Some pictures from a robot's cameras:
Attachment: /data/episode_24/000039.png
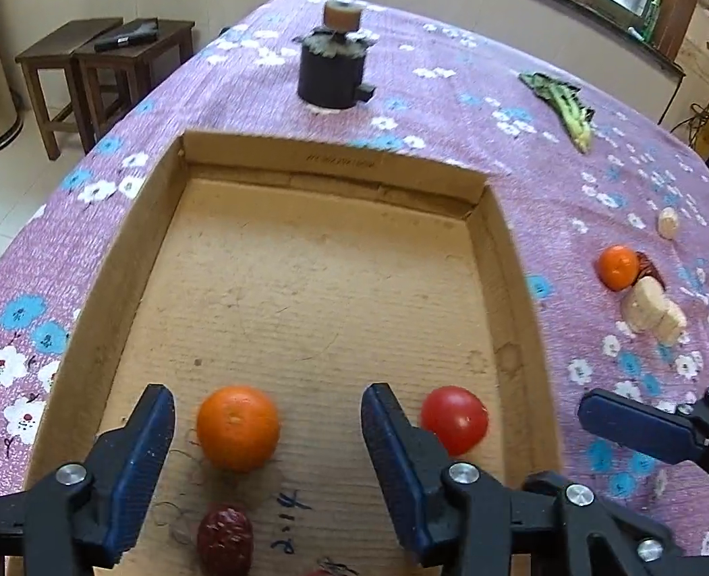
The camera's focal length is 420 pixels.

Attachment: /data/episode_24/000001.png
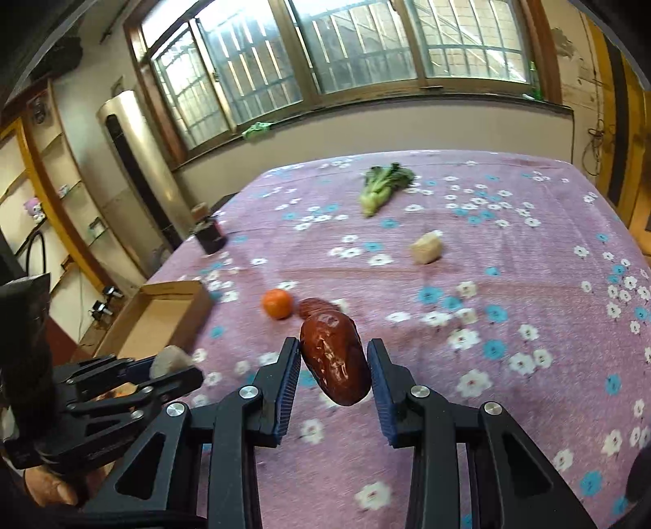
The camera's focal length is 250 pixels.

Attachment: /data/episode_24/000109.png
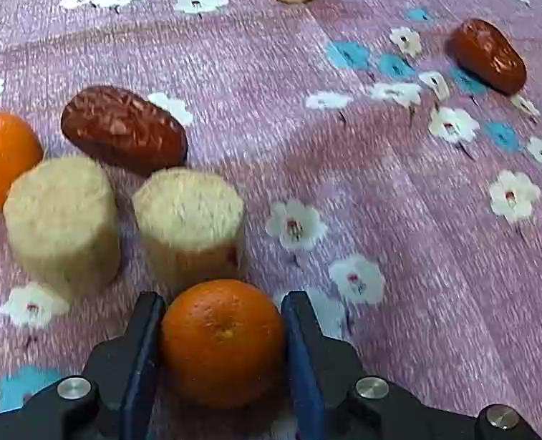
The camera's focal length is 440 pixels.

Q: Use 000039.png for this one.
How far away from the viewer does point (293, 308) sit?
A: As far as I can tell, point (293, 308) is 21.0 cm from the camera.
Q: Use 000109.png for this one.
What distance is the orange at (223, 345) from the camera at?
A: The range from the camera to the orange at (223, 345) is 10.2 cm.
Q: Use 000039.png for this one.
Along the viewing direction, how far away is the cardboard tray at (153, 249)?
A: The image puts the cardboard tray at (153, 249) at a depth of 20.6 cm.
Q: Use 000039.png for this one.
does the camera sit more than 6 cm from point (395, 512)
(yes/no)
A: Yes.
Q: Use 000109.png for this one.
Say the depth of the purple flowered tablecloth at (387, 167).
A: Seen from the camera, the purple flowered tablecloth at (387, 167) lies at a depth of 16.7 cm.
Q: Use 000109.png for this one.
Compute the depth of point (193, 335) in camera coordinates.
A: Point (193, 335) has a depth from the camera of 10.2 cm.
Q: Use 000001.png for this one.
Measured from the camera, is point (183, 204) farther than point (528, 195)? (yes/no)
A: Yes.
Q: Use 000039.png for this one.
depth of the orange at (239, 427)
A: The scene depth at the orange at (239, 427) is 14.3 cm.
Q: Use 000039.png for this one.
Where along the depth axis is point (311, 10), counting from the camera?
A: Point (311, 10) is at a depth of 51.7 cm.
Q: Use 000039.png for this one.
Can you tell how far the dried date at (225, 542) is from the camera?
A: The estimated depth of the dried date at (225, 542) from the camera is 12.2 cm.
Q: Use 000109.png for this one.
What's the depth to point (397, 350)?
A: The camera sees point (397, 350) at a depth of 13.2 cm.
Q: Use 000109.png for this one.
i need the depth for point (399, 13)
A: Point (399, 13) sits 23.4 cm from the camera.
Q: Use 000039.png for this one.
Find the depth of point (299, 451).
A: The range from the camera to point (299, 451) is 16.7 cm.
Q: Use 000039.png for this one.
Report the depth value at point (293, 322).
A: Point (293, 322) sits 20.5 cm from the camera.
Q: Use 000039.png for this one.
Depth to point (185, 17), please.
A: Looking through the camera, point (185, 17) is about 113.5 cm away.
